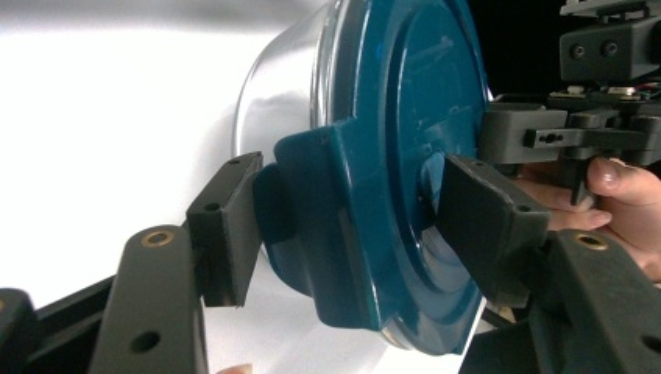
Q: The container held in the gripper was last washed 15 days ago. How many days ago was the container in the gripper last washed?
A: 15 days ago
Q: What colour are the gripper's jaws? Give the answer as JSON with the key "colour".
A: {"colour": "black"}
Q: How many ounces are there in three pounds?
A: There are 48 ounces in three pounds.
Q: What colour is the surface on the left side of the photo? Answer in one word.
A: White
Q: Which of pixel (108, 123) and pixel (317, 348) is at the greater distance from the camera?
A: Pixel (317, 348)
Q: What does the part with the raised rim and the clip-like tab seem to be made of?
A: It seems to be made of glossy plastic.
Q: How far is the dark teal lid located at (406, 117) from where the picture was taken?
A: 10.1 centimeters
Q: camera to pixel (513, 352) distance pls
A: 43.3 centimeters
